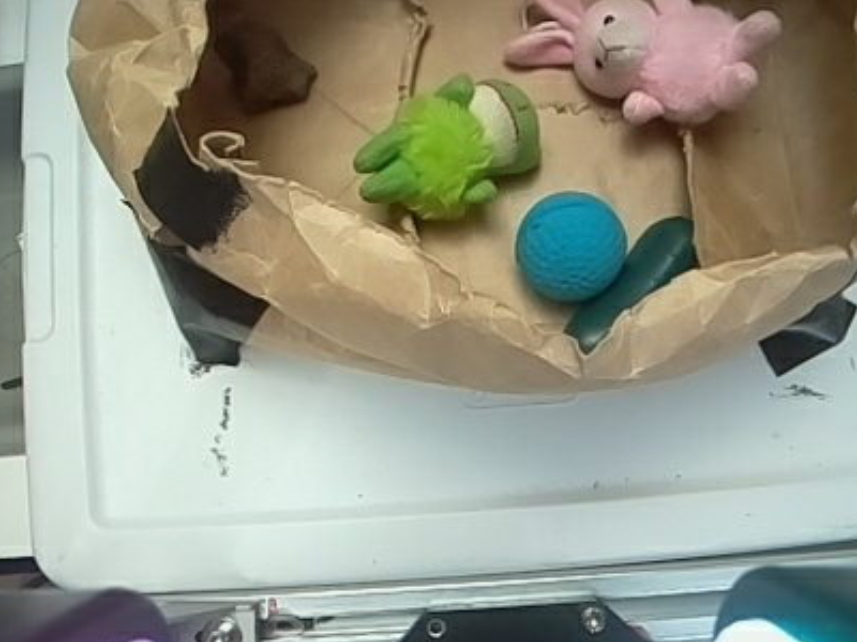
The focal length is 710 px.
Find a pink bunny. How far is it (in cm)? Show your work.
Location: (669, 58)
Edge pixels: (628, 120), (649, 4)
Span in pixels = √((649 - 628)² + (120 - 4)²) = 118 px
Physical span ≈ 4.7 cm
Distance = focal length × physical span / span in pixels = 710 × 4.7 / 118 = 28.3 cm
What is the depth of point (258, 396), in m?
0.297
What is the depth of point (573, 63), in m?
0.291
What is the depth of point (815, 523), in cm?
28.2
